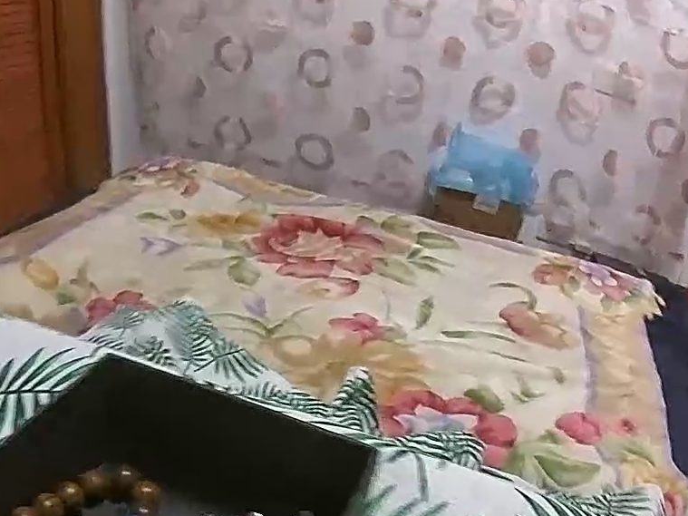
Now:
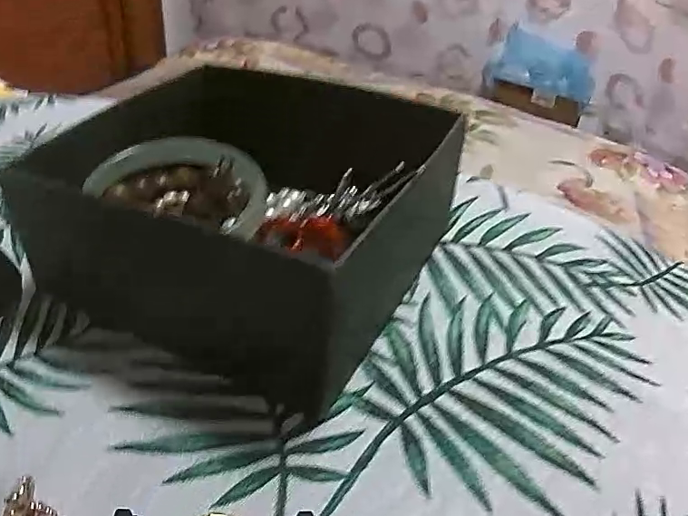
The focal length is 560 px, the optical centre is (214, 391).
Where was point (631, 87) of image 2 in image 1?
[574, 182]
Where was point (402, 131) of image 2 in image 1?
[314, 466]
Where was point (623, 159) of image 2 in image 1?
[567, 272]
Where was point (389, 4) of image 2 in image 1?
[331, 111]
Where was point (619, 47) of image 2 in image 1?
[562, 142]
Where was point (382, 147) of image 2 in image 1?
[288, 475]
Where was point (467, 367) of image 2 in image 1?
out of view
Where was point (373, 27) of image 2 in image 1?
[316, 137]
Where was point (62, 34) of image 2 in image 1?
[2, 159]
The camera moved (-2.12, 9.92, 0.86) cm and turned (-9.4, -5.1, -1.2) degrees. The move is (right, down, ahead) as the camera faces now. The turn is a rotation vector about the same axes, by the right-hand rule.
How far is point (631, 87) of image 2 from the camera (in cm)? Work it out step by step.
In image 1: (574, 182)
Lens distortion: too large to triangulate
Estimated depth ≈ 127.2 cm
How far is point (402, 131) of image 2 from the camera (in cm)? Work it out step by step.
In image 1: (314, 466)
Lens distortion: too large to triangulate
Estimated depth ≈ 20.0 cm
